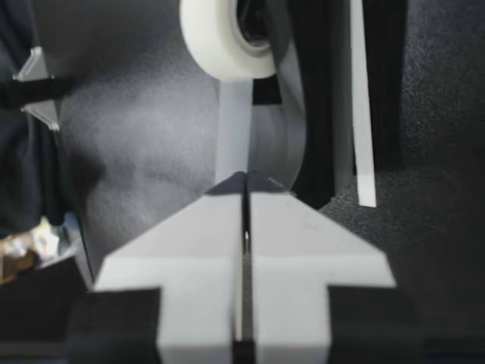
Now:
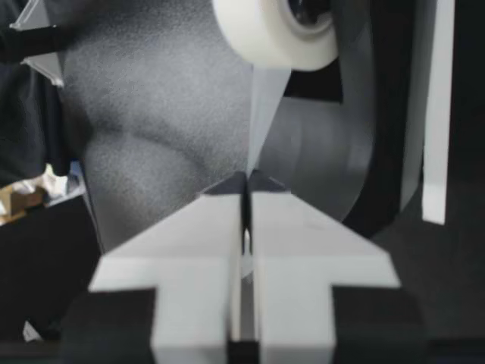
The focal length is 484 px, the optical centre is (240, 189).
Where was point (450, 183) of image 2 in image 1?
[377, 171]
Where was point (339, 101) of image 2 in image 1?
[278, 103]
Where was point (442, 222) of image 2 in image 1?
[374, 205]
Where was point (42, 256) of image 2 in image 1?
[32, 318]
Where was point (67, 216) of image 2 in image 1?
[59, 277]
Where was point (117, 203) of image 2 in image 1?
[108, 232]
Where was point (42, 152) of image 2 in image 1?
[38, 202]
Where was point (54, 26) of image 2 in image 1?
[52, 77]
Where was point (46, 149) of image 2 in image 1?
[42, 199]
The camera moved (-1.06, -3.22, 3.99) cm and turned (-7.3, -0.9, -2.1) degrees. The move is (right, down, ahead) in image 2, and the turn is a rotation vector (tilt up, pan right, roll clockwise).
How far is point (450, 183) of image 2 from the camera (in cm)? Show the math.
In image 1: (377, 171)
Lens distortion: small
With the camera's turn undone = (377, 171) rotated by (7.3, 0.9, 2.1) degrees = (389, 114)
Parallax in y = 114 - 183 = -69 px
Pixels from centre = 114 - 189 = -75 px
Depth = (focal length × move down - pixels from centre × move ahead) / parallax = (484 × (-3.22) - (-75) × 3.99) / (-69) = (-1558.48 - (-299.25)) / (-69) = -1259.23 / (-69) = 18.2 cm
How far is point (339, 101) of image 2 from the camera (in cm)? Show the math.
In image 1: (278, 103)
Lens distortion: small
With the camera's turn undone = (278, 103) rotated by (7.3, 0.9, 2.1) degrees = (291, 39)
Parallax in y = 39 - 101 = -62 px
Pixels from centre = 39 - 189 = -150 px
Depth = (focal length × move down - pixels from centre × move ahead) / parallax = (484 × (-3.22) - (-150) × 3.99) / (-62) = (-1558.48 - (-598.5)) / (-62) = -959.98 / (-62) = 15.5 cm
